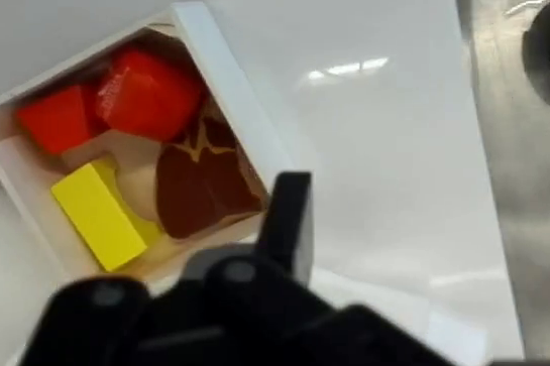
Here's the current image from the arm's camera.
Suppose the orange block @ (62, 119) stays put and the bigger orange-red block @ (151, 93) gets nudged away from it. Seen from the camera, does the bigger orange-red block @ (151, 93) slide right or left?
Answer:
Right
If the photo were rotated 90 degrees clockwise, would the bigger orange-red block @ (151, 93) appear below or above the orange block @ (62, 119)?
Answer:
Below
If the robot turned its wrist camera as little as possible so that the yellow block @ (101, 217) ended up dead centre, would it turn right or left?
Answer:
Left
If something struck the yellow block @ (101, 217) on its right as seen in the photo, would the yellow block @ (101, 217) move toward the edge or the middle of the frame?
Answer:
The edge
